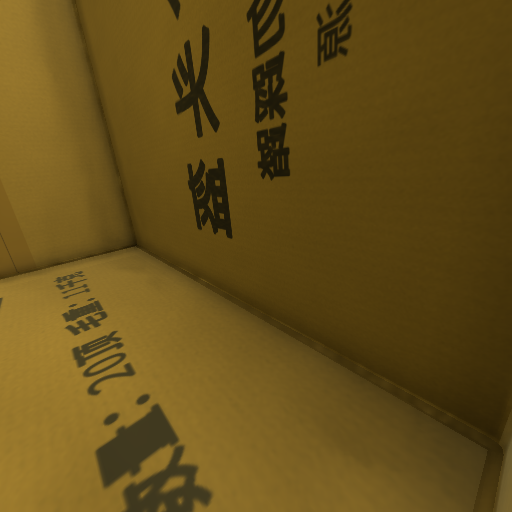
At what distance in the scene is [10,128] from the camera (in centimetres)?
44.9

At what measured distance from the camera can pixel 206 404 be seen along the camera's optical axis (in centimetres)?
18.4

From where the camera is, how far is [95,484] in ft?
0.463

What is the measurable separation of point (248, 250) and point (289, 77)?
159 millimetres

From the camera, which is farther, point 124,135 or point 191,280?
point 124,135

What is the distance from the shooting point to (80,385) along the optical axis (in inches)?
8.31

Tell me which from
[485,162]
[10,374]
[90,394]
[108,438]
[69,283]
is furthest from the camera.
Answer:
[69,283]

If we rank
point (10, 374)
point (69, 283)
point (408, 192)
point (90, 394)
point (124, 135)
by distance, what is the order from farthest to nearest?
1. point (124, 135)
2. point (69, 283)
3. point (10, 374)
4. point (90, 394)
5. point (408, 192)

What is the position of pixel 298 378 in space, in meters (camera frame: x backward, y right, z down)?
(-0.199, 0.034, 0.099)

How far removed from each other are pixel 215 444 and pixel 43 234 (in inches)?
22.33

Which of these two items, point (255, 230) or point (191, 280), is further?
point (191, 280)

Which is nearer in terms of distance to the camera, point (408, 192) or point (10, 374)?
point (408, 192)

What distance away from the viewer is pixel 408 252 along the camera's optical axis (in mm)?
150

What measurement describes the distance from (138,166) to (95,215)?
191 mm

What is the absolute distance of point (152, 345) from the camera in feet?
0.831

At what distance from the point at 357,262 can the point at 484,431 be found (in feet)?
0.397

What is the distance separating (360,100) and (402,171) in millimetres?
49

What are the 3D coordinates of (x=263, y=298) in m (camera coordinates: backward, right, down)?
(-0.278, 0.008, 0.048)

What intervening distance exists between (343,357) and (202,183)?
246mm

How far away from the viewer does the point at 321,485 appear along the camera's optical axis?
132 millimetres

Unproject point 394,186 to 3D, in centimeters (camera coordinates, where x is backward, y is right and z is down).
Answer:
(-14.5, 8.2, -4.1)

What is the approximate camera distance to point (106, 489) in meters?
0.138

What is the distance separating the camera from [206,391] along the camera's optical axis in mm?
195
